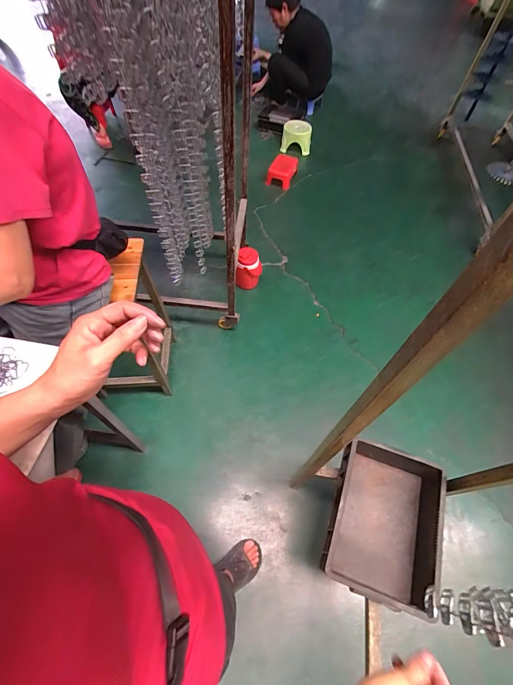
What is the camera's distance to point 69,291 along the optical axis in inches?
29.60

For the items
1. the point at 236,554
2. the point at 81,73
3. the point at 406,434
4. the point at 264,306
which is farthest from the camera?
the point at 264,306

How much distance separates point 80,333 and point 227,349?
1.226 meters

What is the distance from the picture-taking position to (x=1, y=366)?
1.909 ft

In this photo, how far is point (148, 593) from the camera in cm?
27.8

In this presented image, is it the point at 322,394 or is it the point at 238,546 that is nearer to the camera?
the point at 238,546

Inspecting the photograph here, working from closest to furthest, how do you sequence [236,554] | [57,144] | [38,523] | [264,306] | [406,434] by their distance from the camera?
[38,523] → [57,144] → [236,554] → [406,434] → [264,306]

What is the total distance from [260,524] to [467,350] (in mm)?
1258

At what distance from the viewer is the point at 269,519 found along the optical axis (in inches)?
45.32

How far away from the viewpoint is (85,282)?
2.486ft

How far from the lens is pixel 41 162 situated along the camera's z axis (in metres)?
0.543

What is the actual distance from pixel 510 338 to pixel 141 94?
1.905m

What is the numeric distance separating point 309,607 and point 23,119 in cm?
143.5

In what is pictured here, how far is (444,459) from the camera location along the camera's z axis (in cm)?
131.5

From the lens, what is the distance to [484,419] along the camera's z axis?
1409mm

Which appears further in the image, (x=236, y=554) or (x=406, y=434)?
(x=406, y=434)

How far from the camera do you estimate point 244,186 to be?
143.6 centimetres

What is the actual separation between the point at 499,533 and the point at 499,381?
653 mm

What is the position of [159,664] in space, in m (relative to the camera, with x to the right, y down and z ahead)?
(-0.080, 0.267, 0.263)

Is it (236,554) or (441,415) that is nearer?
(236,554)

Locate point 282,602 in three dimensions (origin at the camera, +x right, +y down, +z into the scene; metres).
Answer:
(0.087, 0.863, 1.051)

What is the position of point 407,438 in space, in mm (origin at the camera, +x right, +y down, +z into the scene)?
(655, 415, 1371)

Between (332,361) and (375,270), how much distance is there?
0.765 metres
